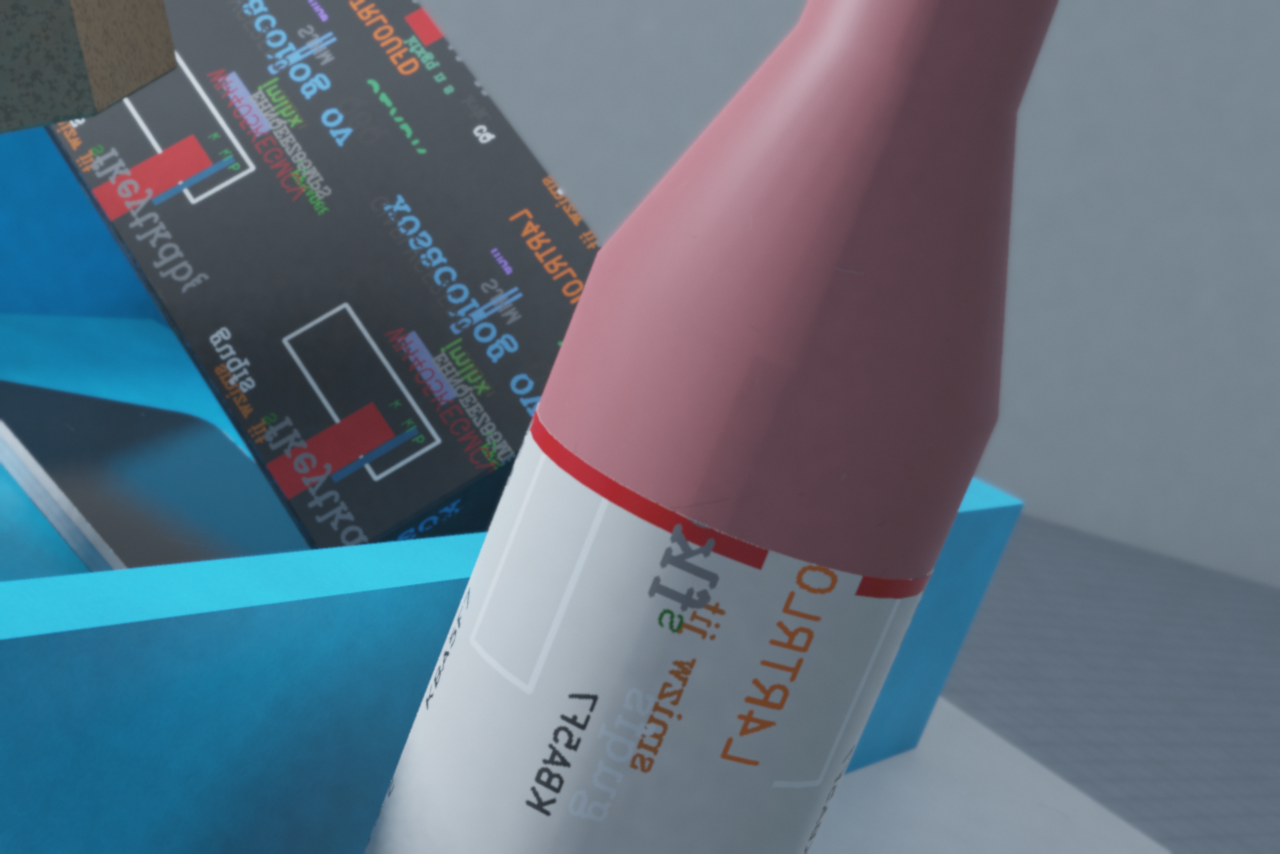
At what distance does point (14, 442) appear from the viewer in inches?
21.48

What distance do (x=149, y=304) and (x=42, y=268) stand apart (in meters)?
0.05

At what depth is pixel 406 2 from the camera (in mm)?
547

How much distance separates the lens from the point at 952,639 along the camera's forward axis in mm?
605

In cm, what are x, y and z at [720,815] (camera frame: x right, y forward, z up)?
(1.1, 30.0, -5.2)

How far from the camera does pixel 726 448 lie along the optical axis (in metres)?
0.29

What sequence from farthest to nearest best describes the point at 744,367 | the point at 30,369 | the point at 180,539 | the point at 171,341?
the point at 171,341, the point at 30,369, the point at 180,539, the point at 744,367

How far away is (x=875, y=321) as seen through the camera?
0.29 m

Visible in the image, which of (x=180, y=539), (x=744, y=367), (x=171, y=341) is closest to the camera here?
(x=744, y=367)

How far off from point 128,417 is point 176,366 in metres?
0.10

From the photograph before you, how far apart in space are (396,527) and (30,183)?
0.23m

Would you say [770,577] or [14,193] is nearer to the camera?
[770,577]

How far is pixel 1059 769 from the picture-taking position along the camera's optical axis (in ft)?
9.67

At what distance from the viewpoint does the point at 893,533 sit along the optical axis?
29.6 centimetres

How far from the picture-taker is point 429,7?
373.2 cm

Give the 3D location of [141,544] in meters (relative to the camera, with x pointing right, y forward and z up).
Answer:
(-0.113, 0.511, -0.027)

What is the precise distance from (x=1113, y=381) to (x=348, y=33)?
403.0cm

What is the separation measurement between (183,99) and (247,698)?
0.25 metres

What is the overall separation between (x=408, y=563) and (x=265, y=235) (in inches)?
7.04

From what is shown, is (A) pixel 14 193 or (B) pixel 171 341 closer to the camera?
(A) pixel 14 193

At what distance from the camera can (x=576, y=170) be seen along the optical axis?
12.852 ft

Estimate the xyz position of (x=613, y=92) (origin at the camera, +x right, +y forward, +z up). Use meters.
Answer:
(-0.046, 3.891, 0.576)

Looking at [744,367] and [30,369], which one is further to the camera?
[30,369]
